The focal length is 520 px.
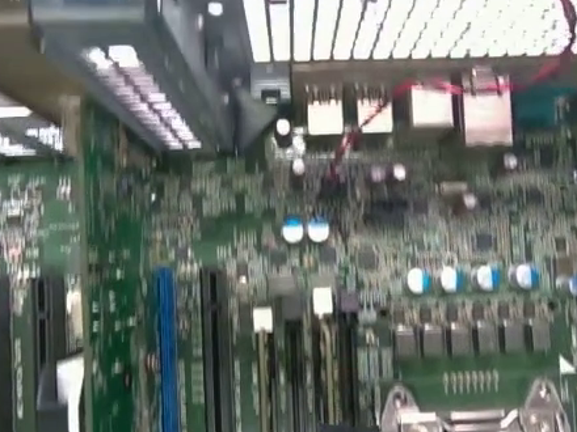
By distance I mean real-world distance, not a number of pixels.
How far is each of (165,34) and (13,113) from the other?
7.0cm

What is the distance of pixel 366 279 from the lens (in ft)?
0.65

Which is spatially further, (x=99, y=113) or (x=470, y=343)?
(x=470, y=343)

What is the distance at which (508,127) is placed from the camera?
173 mm

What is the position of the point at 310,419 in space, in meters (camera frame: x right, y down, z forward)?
(0.008, 0.076, 0.189)

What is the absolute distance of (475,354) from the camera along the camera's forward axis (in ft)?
0.63

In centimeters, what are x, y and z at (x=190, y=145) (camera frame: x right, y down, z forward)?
(-3.4, -2.4, 18.7)

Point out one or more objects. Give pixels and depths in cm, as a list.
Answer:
- socket [476, 431]: 18.6 cm

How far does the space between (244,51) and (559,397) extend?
17.0cm

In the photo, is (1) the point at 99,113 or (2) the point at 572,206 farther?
(2) the point at 572,206

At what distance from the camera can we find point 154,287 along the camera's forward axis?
7.19 inches

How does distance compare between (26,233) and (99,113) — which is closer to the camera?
(99,113)

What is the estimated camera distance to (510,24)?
14.6 centimetres

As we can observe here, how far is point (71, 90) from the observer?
12.9cm

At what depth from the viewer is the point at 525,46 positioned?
0.16m

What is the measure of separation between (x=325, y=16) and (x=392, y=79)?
4.7 centimetres

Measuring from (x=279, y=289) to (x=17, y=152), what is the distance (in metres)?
0.11

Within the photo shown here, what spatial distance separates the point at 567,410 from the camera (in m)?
0.19
